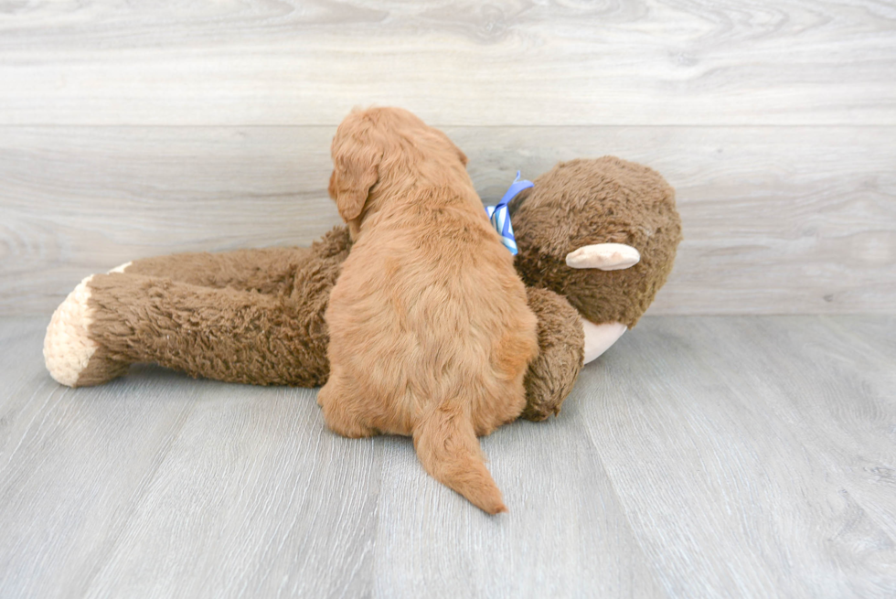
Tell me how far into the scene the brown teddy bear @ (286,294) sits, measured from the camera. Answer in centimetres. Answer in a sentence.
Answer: The brown teddy bear @ (286,294) appears at a camera distance of 78.1 centimetres.
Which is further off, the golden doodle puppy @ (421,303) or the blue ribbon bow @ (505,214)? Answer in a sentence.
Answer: Of the pair the golden doodle puppy @ (421,303) and the blue ribbon bow @ (505,214), the one farther out is the blue ribbon bow.
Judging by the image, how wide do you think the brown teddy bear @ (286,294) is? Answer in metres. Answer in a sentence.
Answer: Side to side, the width of the brown teddy bear @ (286,294) is about 0.232 metres.
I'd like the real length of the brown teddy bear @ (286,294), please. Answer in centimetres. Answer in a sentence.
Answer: The span of the brown teddy bear @ (286,294) along its longest direction is 56.5 centimetres.
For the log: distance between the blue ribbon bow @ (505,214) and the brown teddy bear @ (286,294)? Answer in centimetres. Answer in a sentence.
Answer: The actual distance between the blue ribbon bow @ (505,214) and the brown teddy bear @ (286,294) is close to 21.4 centimetres.
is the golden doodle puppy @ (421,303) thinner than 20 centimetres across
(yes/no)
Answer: yes
